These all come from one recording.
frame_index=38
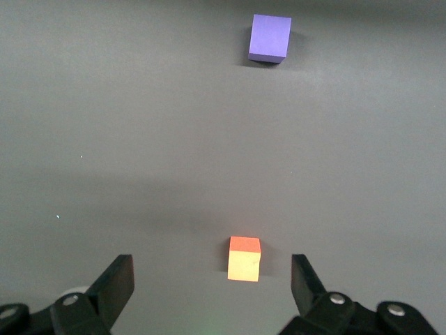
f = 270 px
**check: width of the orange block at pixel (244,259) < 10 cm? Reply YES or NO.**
YES.

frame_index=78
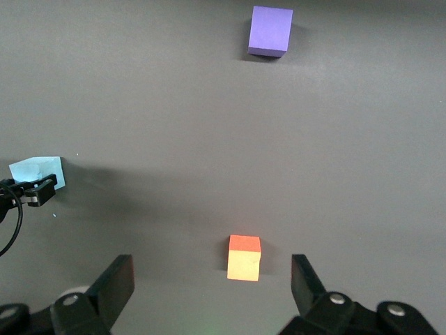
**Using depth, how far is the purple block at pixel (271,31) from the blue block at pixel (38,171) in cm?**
The Euclidean distance from the purple block at pixel (271,31) to the blue block at pixel (38,171) measures 47.4 cm.

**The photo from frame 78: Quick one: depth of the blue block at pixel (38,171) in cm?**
Seen from the camera, the blue block at pixel (38,171) lies at a depth of 49.2 cm.

